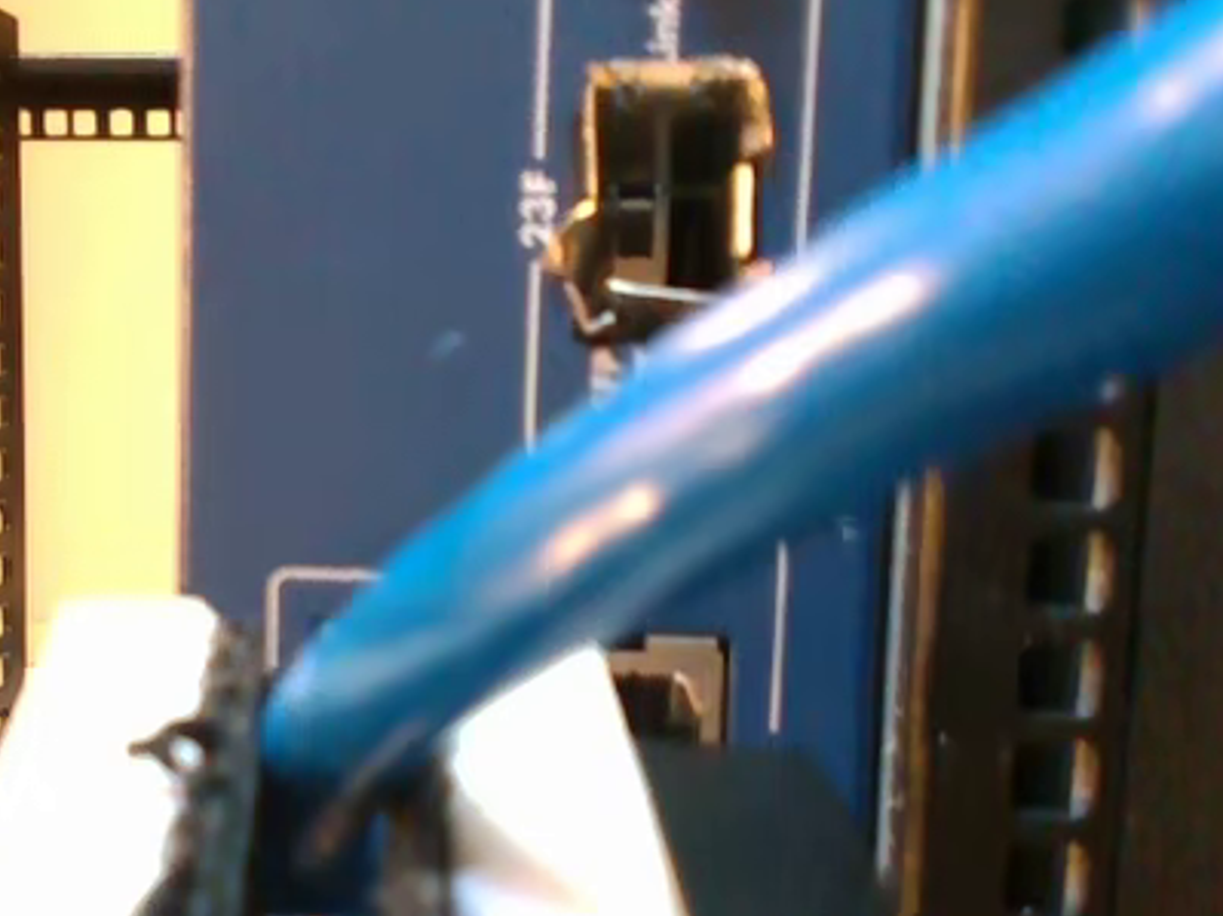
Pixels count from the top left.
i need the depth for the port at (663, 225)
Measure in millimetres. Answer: 110 mm
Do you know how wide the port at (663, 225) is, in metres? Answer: 0.010 m
